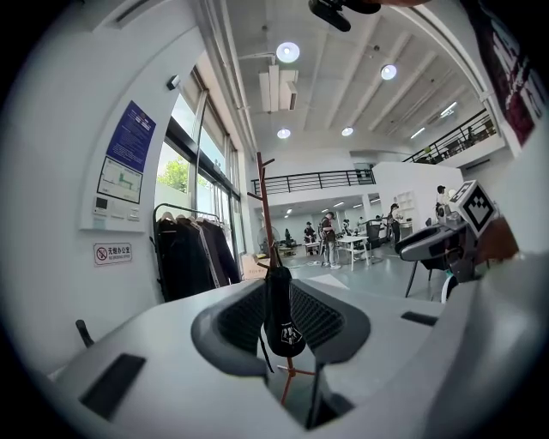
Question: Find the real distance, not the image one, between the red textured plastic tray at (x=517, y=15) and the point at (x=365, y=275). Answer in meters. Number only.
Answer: Red textured plastic tray not found

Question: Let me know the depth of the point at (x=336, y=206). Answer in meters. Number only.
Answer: 5.89

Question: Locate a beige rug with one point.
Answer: Beige rug not visible

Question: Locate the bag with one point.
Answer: (x=280, y=314)

